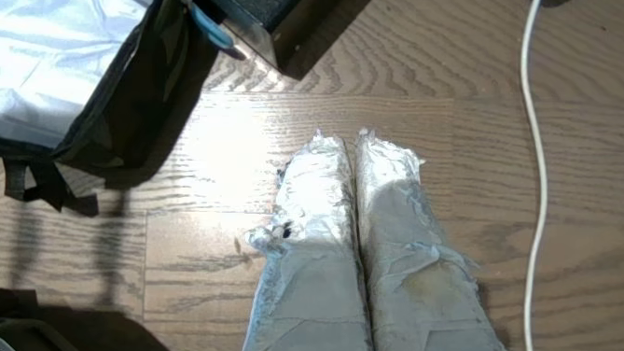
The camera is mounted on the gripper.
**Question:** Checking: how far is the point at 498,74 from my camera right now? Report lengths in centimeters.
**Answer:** Roughly 66.3 centimeters

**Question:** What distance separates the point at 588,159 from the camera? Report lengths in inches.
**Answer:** Roughly 25.9 inches

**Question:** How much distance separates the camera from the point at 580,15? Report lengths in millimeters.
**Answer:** Roughly 666 millimeters

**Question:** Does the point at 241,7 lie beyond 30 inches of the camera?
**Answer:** No

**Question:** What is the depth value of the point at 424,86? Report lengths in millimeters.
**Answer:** Roughly 663 millimeters

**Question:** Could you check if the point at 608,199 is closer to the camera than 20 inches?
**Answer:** No

